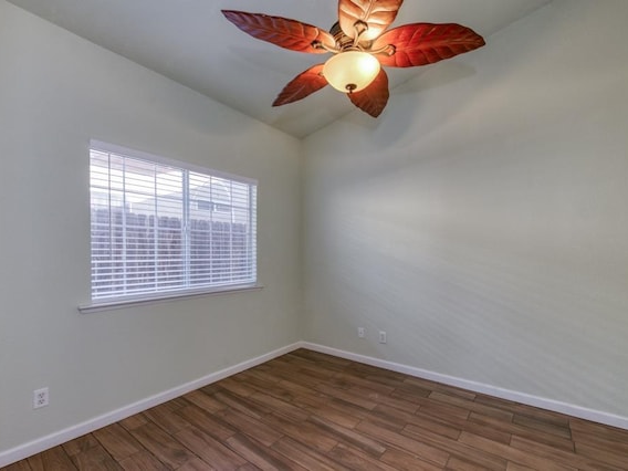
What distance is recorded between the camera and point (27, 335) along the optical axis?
1.80 meters

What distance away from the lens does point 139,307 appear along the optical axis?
232 centimetres

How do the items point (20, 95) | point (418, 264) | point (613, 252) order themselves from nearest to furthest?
point (20, 95) < point (613, 252) < point (418, 264)

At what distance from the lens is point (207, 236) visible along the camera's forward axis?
2.88m

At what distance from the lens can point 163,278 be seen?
2498 millimetres

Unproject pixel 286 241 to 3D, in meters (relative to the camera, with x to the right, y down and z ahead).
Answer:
(-0.33, 0.07, 3.71)

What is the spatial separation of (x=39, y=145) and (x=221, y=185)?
1387mm

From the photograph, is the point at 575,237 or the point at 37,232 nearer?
the point at 37,232

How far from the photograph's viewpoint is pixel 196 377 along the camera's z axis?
2696mm

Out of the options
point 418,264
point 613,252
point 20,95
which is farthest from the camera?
point 418,264

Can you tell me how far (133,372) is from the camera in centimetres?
228

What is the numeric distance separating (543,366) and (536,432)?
1.76 feet

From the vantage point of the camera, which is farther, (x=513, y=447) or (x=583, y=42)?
(x=583, y=42)

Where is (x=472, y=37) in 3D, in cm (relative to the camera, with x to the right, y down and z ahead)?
(74, -93, 147)

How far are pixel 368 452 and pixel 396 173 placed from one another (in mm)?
2401

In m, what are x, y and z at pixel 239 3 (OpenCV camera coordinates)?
(-0.49, -1.51, 1.99)

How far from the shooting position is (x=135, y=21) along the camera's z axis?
1966 mm

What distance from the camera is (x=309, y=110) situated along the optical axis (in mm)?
3303

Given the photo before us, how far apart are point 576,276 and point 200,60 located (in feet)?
10.9

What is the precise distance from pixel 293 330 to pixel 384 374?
1.20 m

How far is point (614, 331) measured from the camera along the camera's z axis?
2.24 meters

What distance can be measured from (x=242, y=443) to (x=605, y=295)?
107 inches
